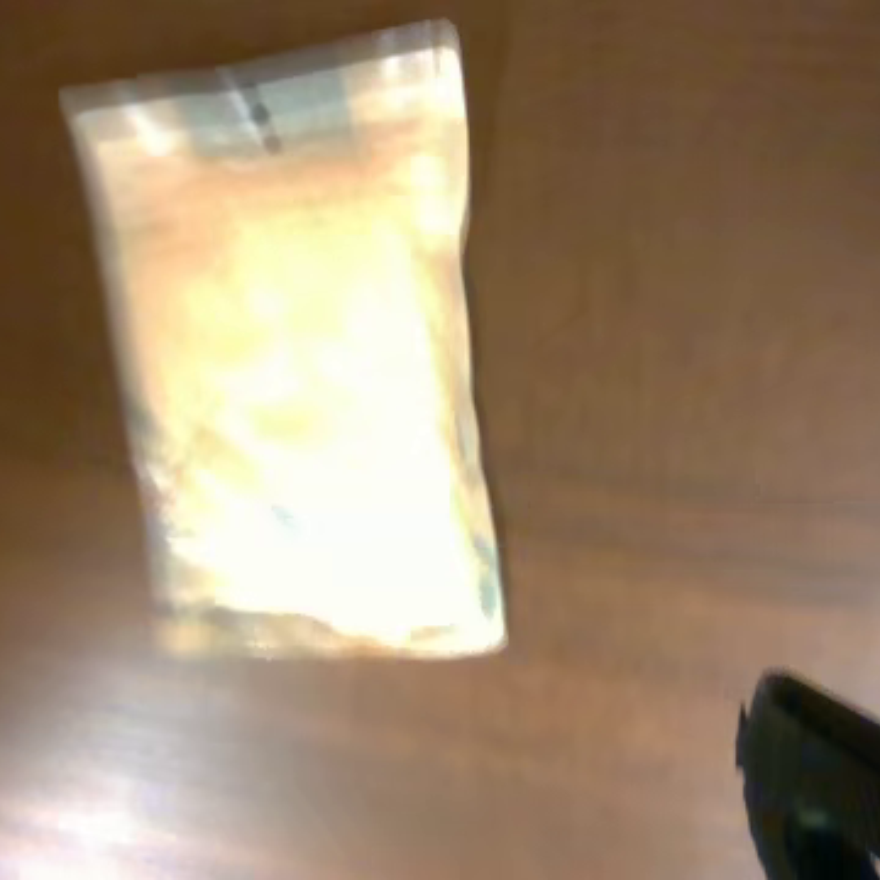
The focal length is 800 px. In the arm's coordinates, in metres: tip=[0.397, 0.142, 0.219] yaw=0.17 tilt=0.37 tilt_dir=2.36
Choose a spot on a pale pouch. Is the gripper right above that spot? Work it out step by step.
Pale pouch: pixel (277, 167)
Where the gripper would land: (500, 442)
Gap right in the image: about -0.084 m
Gap up in the image: about 0.103 m
Image right, in the arm's axes = (cos(yaw), sin(yaw)) = (cos(0.17), sin(0.17)) = (0.986, 0.169)
Image up, in the arm's axes = (-sin(yaw), cos(yaw)) = (-0.169, 0.986)
Move = gap right * image right + gap up * image up = -0.084 * (0.986, 0.169) + 0.103 * (-0.169, 0.986) = (-0.100, 0.087) m
New position = tip + move = (0.397, 0.142) + (-0.100, 0.087) = (0.297, 0.229) m
Distance to move = sqrt((-0.100)^2 + 0.087^2) = 0.133 m
Lined up (within 0.02 m)? 0.133 >= 0.02, so no
